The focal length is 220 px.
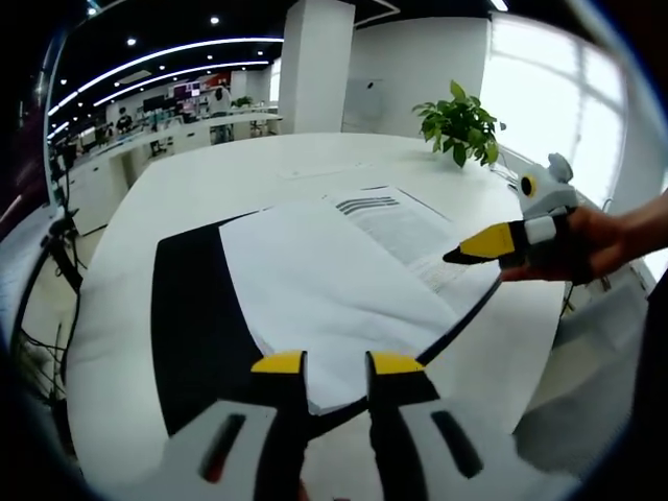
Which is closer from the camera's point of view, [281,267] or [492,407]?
[492,407]

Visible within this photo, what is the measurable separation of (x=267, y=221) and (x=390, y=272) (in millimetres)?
195

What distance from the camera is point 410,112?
2348 mm

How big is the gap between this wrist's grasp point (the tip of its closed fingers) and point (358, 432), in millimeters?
79

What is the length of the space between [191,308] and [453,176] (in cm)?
80.8

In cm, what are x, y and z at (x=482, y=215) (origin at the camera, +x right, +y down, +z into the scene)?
(35.0, -8.3, 43.9)

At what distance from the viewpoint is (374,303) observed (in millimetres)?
215

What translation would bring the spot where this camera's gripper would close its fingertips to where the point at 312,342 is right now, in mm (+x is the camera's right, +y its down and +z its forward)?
(-24, 22, 63)

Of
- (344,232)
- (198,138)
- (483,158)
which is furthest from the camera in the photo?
(198,138)

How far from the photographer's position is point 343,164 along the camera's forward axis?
59.2 centimetres

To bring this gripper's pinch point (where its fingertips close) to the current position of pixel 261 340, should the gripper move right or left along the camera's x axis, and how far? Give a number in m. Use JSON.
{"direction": "left", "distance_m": 0.070}

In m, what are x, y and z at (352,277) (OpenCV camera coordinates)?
(0.017, 0.030, 0.243)

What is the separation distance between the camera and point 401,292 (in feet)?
0.744

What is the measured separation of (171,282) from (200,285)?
0.046m

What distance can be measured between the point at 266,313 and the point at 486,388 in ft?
0.756

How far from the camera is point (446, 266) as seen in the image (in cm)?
26.3

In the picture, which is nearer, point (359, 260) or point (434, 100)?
point (359, 260)

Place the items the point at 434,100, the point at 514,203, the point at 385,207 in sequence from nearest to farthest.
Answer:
1. the point at 385,207
2. the point at 514,203
3. the point at 434,100

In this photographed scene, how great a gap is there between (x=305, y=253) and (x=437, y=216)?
0.856ft

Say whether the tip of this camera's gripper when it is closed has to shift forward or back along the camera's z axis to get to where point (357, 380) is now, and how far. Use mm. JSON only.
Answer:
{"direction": "forward", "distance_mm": 37}

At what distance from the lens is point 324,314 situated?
0.202m

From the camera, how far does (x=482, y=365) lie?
16.3cm

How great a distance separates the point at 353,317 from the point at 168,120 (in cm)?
459.0

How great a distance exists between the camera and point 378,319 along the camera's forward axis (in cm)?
19.9

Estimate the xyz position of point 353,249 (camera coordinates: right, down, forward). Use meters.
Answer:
(0.021, 0.000, 0.280)

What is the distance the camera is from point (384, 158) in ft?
2.334

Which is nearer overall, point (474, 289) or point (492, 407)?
point (492, 407)
